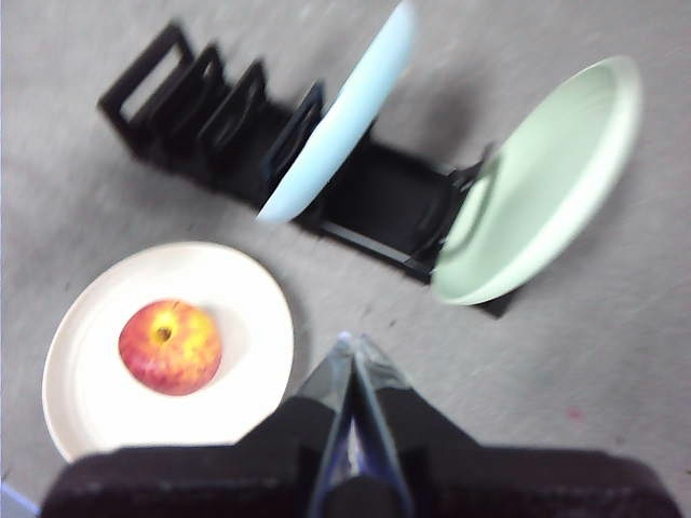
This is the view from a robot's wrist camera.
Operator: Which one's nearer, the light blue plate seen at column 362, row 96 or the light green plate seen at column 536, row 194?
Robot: light blue plate
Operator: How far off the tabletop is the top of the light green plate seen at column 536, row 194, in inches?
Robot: 7
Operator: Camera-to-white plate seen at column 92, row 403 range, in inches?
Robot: 16
